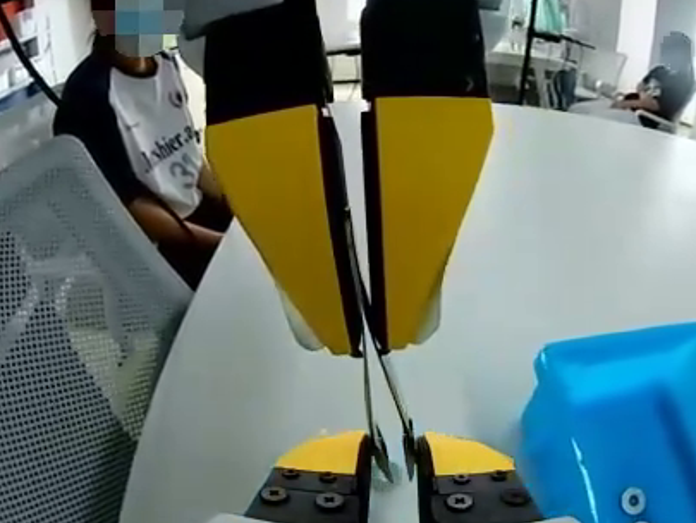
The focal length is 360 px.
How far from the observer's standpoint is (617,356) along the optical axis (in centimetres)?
13.5

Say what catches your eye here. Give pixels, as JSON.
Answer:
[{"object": "tweezers", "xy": [394, 386]}]

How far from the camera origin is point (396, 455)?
0.515ft

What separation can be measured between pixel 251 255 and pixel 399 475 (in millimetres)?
206

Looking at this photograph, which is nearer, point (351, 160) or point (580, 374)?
point (580, 374)

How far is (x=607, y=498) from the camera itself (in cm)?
11.3

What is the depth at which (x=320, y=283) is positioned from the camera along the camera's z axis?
63 millimetres

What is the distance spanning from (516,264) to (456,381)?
120 millimetres

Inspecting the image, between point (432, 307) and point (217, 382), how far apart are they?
0.17m

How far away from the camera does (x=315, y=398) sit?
18.7 cm

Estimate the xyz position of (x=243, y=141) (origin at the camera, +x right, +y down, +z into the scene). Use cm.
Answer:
(-1.8, -2.0, 5.7)

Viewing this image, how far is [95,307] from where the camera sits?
0.20 metres

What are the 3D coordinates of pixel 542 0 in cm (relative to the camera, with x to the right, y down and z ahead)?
(94.4, -138.2, 132.6)

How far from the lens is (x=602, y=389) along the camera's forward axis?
0.15m

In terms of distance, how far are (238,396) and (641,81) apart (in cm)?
260.8

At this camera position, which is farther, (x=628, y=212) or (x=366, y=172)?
(x=628, y=212)

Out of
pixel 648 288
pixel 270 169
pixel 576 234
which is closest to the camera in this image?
pixel 270 169

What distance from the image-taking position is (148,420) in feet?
0.58
